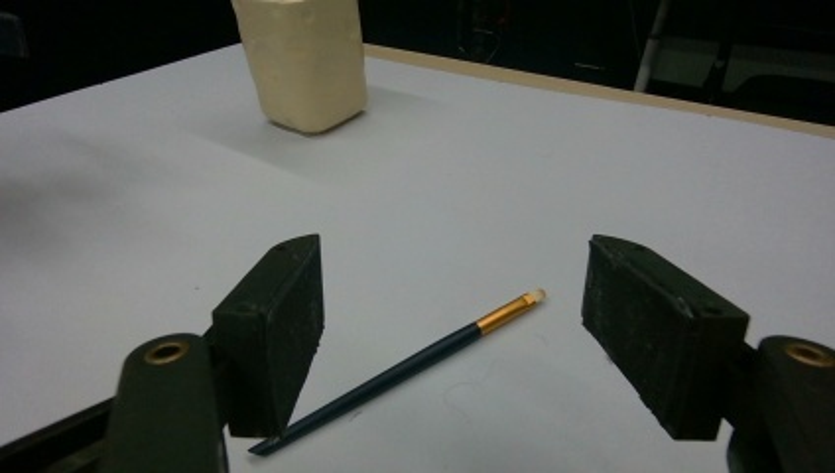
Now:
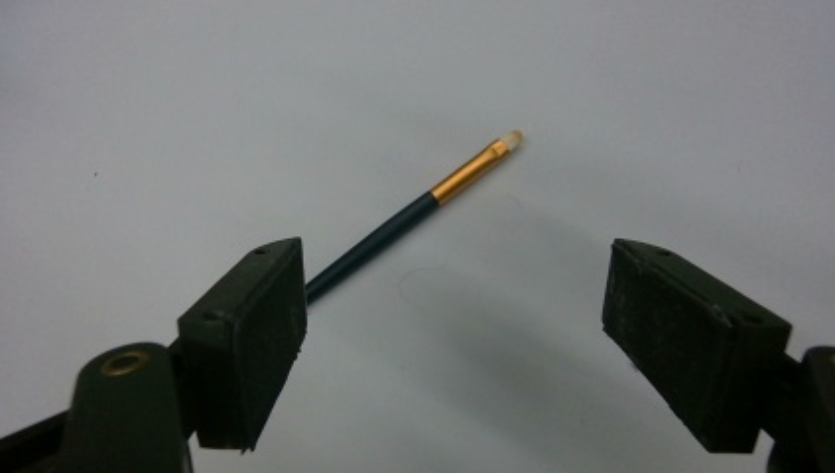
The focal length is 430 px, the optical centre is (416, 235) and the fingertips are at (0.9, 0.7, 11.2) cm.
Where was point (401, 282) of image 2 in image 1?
[446, 393]
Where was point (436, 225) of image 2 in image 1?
[477, 351]
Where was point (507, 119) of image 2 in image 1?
[534, 280]
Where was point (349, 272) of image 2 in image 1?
[402, 378]
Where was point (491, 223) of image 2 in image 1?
[523, 354]
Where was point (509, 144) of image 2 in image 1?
[535, 297]
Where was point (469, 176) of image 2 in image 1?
[506, 315]
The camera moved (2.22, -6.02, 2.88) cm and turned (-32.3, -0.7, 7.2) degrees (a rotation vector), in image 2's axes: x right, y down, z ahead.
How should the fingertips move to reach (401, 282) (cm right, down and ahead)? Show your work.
In image 1: (446, 393)
Lens distortion: small
With the camera's turn undone = (446, 393) rotated by (32.3, 0.7, -7.2) degrees = (454, 138)
Parallax in y = 138 - 282 = -144 px
Pixels from centre = 138 - 235 = -97 px
Depth = (focal length * move down - pixels from centre * move ahead) / parallax = (430 * (-6.02) - (-97) * 2.88) / (-144) = (-2588.6 - (-279.36)) / (-144) = -2309.24 / (-144) = 16.0 cm
Right of the camera = (x - centre x) * depth / focal length = (401 - 416) * 16.0 / 430 = -0.6 cm
Down from the camera = (y - centre y) * depth / focal length = (282 - 235) * 16.0 / 430 = 1.7 cm
Offset = (right, down, depth) - fingertips = (-0.6, 1.7, 16.0) - (0.9, 0.7, 11.2) = (-1.5, 1.0, 4.8) cm
Between the fingers? no
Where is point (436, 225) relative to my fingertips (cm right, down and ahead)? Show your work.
In image 1: (477, 351)
Lens distortion: small
With the camera's turn undone = (477, 351) rotated by (32.3, 0.7, -7.2) degrees = (482, 93)
Parallax in y = 93 - 225 = -132 px
Pixels from centre = 93 - 235 = -142 px
Depth = (focal length * move down - pixels from centre * move ahead) / parallax = (430 * (-6.02) - (-142) * 2.88) / (-132) = (-2588.6 - (-408.96)) / (-132) = -2179.64 / (-132) = 16.5 cm
Right of the camera = (x - centre x) * depth / focal length = (436 - 416) * 16.5 / 430 = 0.8 cm
Down from the camera = (y - centre y) * depth / focal length = (225 - 235) * 16.5 / 430 = -0.4 cm
Offset = (right, down, depth) - fingertips = (0.8, -0.4, 16.5) - (0.9, 0.7, 11.2) = (-0.1, -1.1, 5.3) cm
Between the fingers? no
